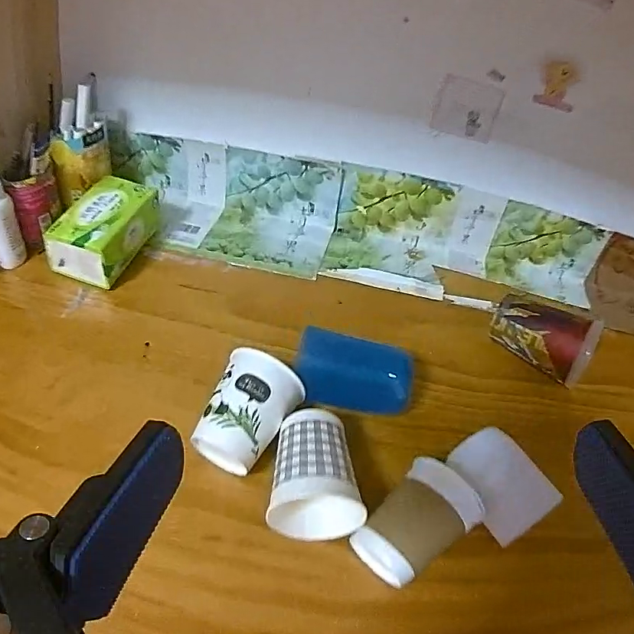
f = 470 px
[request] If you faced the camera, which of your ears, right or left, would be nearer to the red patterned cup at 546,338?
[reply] left
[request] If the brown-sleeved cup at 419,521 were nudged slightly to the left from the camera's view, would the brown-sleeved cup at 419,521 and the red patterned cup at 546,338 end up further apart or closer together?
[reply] further apart
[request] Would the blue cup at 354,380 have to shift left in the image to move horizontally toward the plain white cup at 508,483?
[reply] no
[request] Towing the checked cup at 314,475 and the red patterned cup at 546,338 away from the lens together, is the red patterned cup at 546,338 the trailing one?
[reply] no
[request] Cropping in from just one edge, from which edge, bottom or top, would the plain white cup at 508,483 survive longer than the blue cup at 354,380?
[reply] top
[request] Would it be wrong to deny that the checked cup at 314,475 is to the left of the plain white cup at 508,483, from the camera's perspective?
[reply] yes
